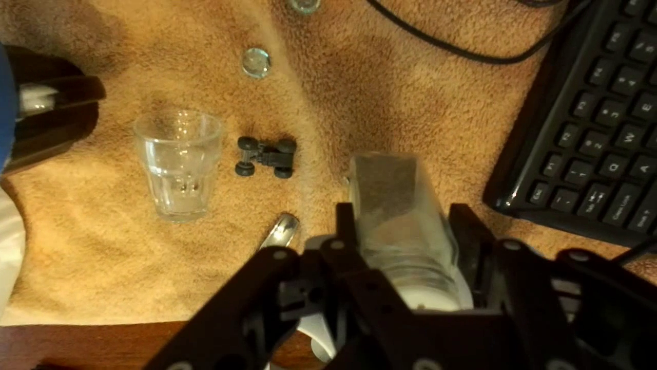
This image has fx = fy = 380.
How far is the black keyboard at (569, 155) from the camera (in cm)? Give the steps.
Actual size ≈ 12.5 cm
Opposite edges: (569, 27), (569, 232)
Size in pixels = 232 - 27 = 205 px
Distance = focal length × actual size / size in pixels = 380 × 12.5 / 205 = 23.2 cm
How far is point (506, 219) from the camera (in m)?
0.264
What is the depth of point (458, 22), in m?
0.225
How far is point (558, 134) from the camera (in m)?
0.225
